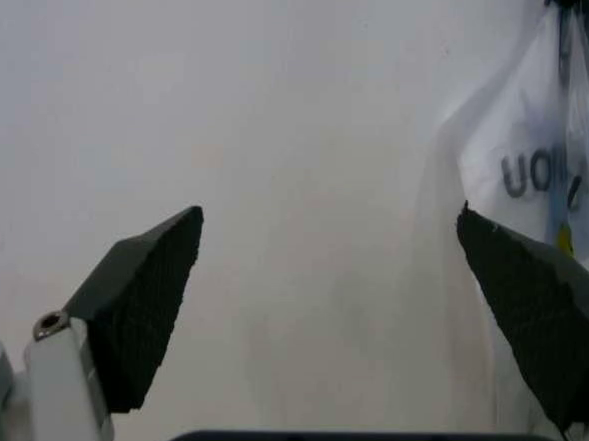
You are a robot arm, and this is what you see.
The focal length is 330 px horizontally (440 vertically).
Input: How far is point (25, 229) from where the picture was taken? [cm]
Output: 34.5 centimetres.
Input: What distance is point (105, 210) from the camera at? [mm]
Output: 348 millimetres.
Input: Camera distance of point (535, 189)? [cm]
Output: 31.4 centimetres.
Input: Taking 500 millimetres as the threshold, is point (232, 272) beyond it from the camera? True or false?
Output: False.
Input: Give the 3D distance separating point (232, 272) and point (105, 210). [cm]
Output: 14.2 centimetres.
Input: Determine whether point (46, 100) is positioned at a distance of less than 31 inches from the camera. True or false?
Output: True.
